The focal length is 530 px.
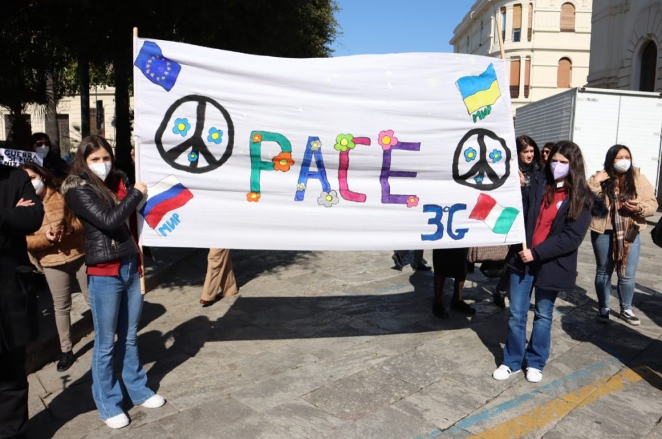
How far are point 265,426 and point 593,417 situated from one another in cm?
226

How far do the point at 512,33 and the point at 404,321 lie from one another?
141 ft

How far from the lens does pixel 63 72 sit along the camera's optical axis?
955cm

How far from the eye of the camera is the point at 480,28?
5200cm

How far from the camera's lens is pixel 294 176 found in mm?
4094

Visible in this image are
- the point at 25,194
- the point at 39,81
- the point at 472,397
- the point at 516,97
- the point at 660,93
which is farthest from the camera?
the point at 516,97

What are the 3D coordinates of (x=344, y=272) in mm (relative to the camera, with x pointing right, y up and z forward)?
(199, -796, 7988)

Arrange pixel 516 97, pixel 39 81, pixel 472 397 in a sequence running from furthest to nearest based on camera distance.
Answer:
pixel 516 97
pixel 39 81
pixel 472 397

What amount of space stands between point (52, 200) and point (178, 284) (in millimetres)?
3118

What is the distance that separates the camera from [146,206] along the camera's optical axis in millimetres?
3760

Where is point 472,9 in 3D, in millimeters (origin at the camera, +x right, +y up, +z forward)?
(14186, 21100, 53438)

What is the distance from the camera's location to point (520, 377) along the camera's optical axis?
432cm

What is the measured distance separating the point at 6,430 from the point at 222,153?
2219 millimetres

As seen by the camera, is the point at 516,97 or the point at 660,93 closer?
the point at 660,93

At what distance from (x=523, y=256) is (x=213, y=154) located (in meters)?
2.46

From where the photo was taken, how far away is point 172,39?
7832 millimetres

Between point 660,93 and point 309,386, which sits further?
point 660,93

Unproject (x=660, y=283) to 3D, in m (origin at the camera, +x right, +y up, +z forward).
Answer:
(4.64, -0.90, 7.50)

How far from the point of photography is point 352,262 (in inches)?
341

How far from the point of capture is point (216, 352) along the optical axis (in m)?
4.90

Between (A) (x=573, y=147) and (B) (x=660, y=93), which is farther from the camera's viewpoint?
(B) (x=660, y=93)

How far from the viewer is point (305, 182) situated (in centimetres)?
410

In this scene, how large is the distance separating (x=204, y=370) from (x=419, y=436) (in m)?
1.95
